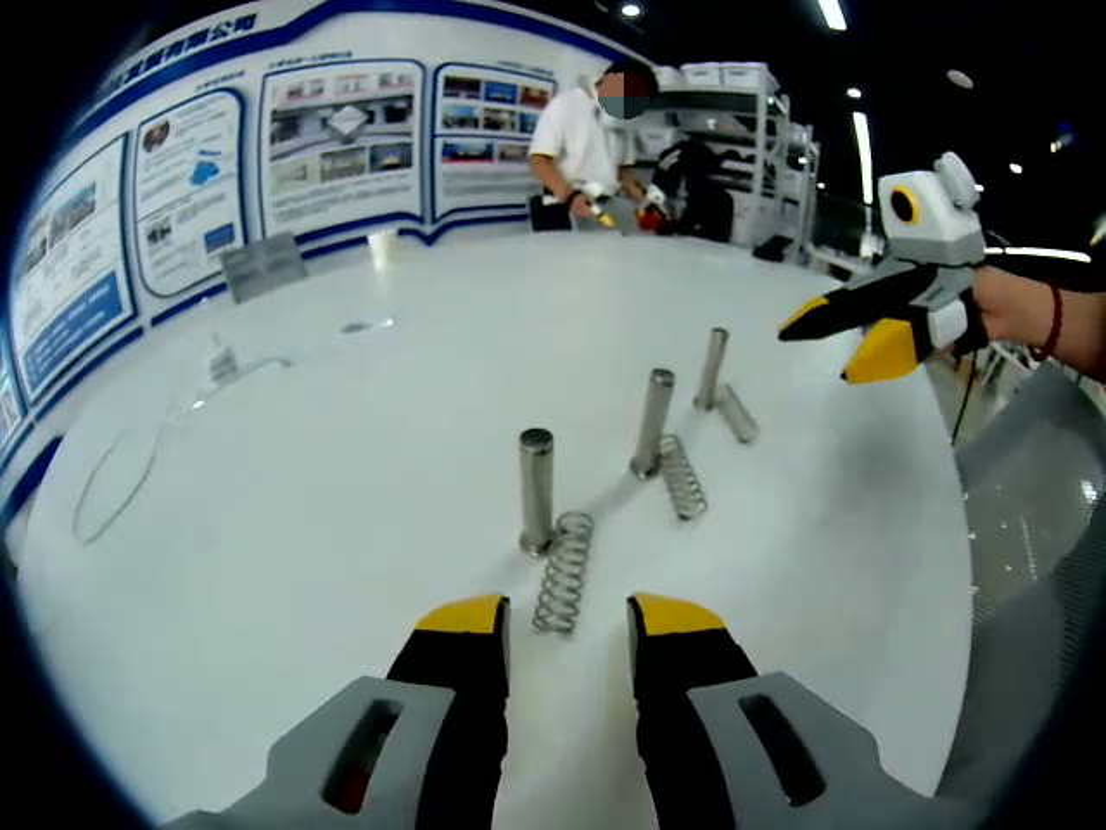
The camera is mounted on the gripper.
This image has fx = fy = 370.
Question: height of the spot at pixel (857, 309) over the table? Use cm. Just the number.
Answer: 9.7

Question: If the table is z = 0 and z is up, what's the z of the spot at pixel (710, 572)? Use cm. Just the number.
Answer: 0.0

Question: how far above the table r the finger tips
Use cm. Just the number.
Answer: 1.8

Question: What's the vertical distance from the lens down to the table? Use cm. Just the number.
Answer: 13.3

